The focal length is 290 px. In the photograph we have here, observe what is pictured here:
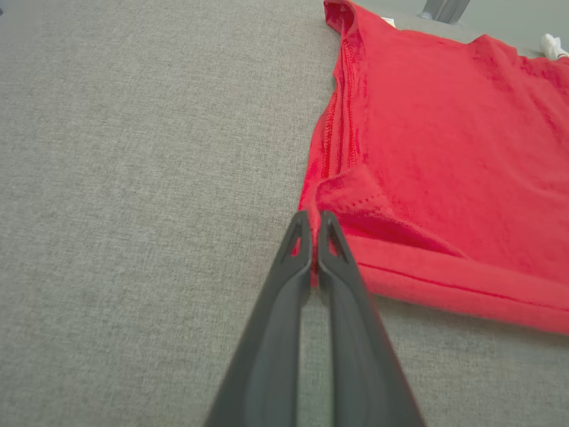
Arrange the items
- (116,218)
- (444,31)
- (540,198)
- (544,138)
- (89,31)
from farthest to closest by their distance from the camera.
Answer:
(444,31), (89,31), (544,138), (540,198), (116,218)

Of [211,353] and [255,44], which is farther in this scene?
[255,44]

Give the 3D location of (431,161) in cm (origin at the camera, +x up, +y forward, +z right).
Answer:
(3.7, 19.3, 10.3)

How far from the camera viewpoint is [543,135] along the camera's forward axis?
21.3cm

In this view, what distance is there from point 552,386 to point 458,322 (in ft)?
0.203

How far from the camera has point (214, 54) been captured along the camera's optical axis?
22.7 cm

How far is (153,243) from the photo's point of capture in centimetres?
16.0

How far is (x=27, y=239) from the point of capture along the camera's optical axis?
0.159 metres

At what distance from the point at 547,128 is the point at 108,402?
1.134 ft

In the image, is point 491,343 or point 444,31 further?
point 444,31

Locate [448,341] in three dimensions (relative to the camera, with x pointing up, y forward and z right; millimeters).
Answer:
(-68, 148, 87)

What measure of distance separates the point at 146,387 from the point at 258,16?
289 millimetres

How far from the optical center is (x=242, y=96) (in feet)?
0.681

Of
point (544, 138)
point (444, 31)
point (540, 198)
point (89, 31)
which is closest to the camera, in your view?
point (540, 198)

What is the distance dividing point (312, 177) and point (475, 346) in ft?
0.426

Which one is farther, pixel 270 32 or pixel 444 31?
pixel 444 31

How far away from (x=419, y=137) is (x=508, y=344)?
14.1 cm

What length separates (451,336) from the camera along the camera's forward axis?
149 millimetres

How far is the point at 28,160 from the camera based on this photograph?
0.179 meters

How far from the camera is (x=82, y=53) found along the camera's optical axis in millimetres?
222

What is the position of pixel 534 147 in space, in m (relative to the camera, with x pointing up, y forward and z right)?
(0.052, 0.207, 0.197)

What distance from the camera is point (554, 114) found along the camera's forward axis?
0.727 feet

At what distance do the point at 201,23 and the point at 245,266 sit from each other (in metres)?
0.218
